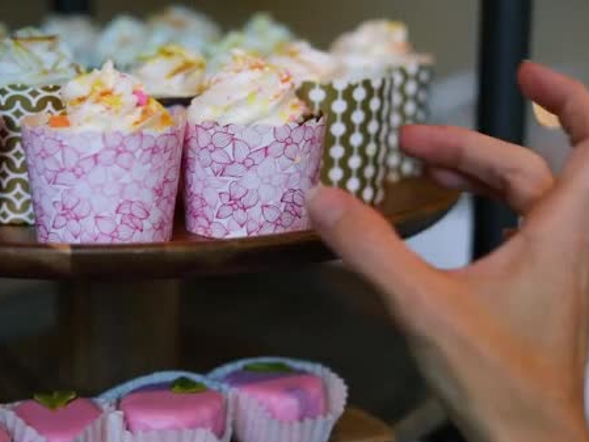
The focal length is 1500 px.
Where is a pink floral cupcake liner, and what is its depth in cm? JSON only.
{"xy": [102, 184], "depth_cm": 52.8}
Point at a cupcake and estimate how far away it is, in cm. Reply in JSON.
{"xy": [16, 99], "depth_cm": 57.4}
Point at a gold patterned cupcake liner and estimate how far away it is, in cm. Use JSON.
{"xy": [11, 150], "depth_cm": 57.7}
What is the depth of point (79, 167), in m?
0.53
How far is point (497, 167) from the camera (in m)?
0.52
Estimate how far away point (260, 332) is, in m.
0.86
